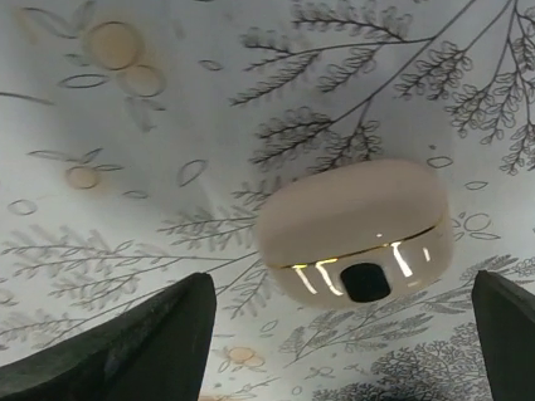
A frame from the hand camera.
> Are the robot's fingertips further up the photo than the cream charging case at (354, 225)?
no
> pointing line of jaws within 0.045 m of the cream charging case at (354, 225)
yes
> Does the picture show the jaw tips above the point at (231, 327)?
yes
